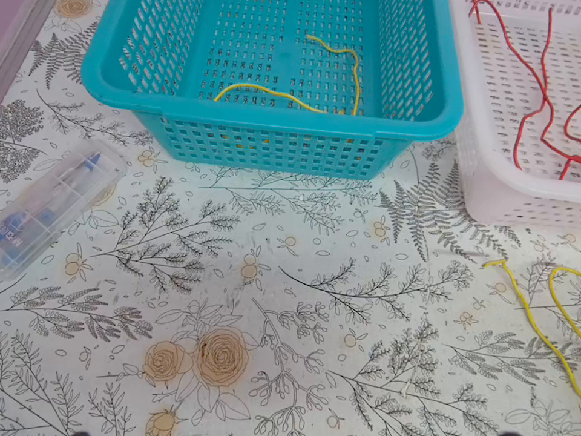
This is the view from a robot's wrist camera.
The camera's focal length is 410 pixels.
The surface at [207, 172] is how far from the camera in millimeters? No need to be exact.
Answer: 370 mm
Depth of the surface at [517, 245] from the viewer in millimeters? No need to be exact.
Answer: 350 mm
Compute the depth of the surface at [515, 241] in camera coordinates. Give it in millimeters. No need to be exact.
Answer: 352 mm
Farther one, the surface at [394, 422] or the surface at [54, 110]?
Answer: The surface at [54, 110]
